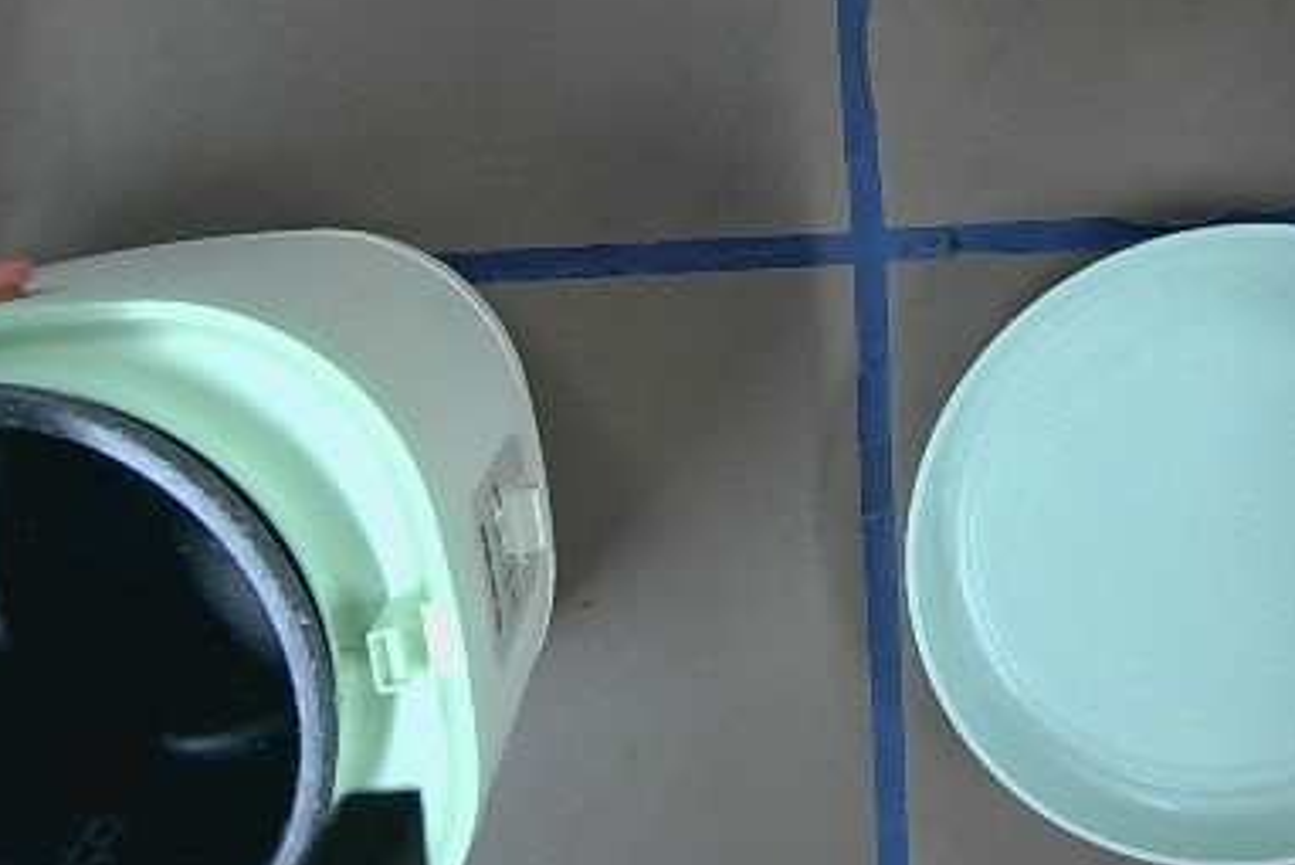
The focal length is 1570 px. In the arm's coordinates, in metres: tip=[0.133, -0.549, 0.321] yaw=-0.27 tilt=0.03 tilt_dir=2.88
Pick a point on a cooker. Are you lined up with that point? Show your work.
Cooker: at (96, 619)
Going straight down, the gripper lands at: (859, 333)
Offset right in the picture ≈ -0.211 m
Offset up in the picture ≈ -0.067 m
Picture right, in the arm's axes = (cos(yaw), sin(yaw)) = (cos(-0.27), sin(-0.27)) = (0.964, -0.267)
Picture up, in the arm's axes = (-sin(yaw), cos(yaw)) = (0.267, 0.964)
Move = offset right × picture right + offset up × picture up = -0.211 × (0.964, -0.267) + (-0.067) × (0.267, 0.964) = (-0.221, -0.008) m
Target = tip + move = (0.133, -0.549) + (-0.221, -0.008) = (-0.088, -0.557) m
Distance to move = √((-0.221)² + (-0.008)²) = 0.221 m
Lined up (within 0.02 m)? 0.221 ≥ 0.02, so no
